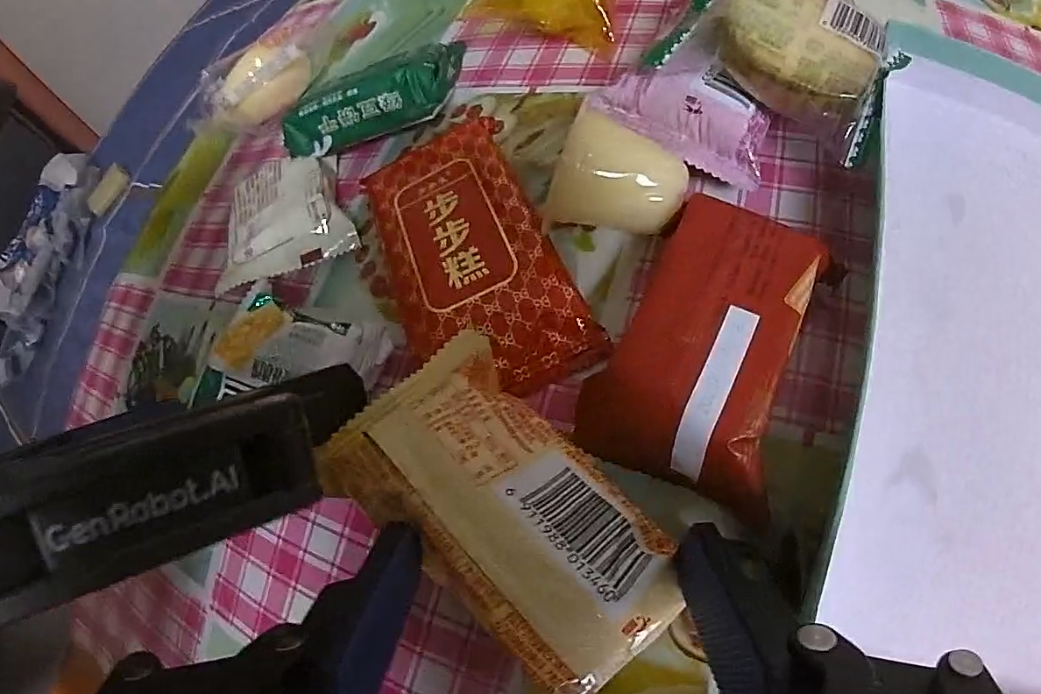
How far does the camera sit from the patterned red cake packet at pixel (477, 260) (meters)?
approximately 0.170 meters
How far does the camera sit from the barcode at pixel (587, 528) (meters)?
approximately 0.117 meters
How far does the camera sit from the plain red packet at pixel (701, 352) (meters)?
approximately 0.127 meters
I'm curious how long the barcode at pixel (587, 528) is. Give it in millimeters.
approximately 30 millimeters
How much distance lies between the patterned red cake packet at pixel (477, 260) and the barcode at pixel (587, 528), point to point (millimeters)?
approximately 95 millimeters
